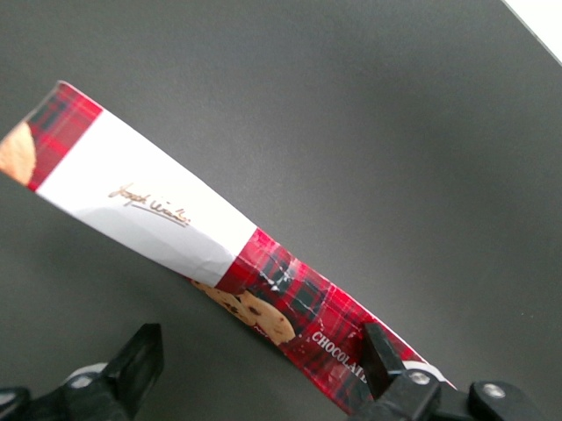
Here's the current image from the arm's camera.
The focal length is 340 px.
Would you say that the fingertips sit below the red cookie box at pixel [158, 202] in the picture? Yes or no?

yes

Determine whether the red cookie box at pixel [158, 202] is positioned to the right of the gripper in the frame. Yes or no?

no

